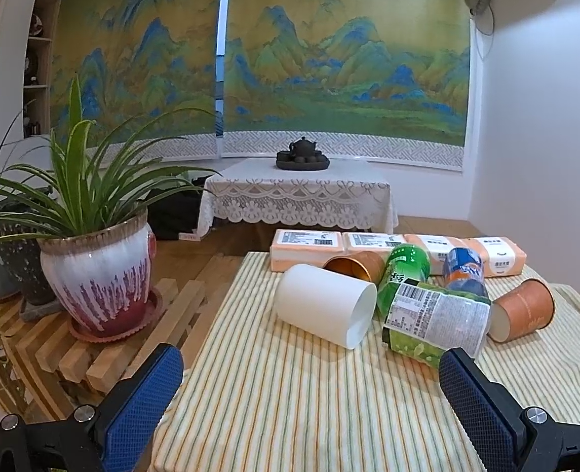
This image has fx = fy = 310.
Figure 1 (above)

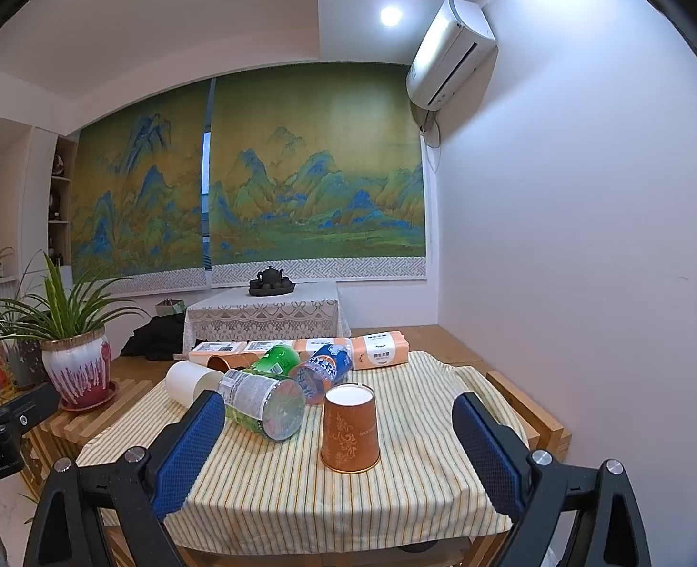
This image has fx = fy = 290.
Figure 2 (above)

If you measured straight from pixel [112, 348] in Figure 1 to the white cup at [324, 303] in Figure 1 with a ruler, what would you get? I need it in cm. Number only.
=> 28.0
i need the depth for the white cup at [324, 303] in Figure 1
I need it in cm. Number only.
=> 31.0
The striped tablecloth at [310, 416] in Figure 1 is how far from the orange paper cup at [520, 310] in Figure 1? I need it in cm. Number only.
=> 27.3
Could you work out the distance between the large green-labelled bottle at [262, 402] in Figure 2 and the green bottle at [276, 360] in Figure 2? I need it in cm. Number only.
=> 17.1
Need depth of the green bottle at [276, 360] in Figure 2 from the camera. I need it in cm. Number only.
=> 47.8
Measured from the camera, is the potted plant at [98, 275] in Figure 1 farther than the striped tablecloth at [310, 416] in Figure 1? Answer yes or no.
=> Yes
